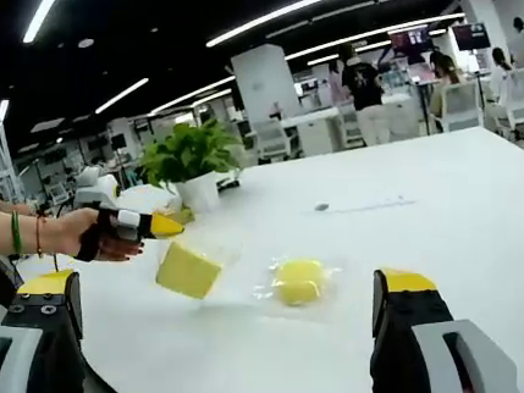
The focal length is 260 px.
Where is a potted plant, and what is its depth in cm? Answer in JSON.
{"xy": [188, 159], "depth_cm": 78.5}
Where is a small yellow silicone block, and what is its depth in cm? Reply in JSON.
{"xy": [185, 272], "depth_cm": 36.0}
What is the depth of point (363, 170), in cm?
79.5
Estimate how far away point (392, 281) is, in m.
0.082
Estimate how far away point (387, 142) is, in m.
2.538
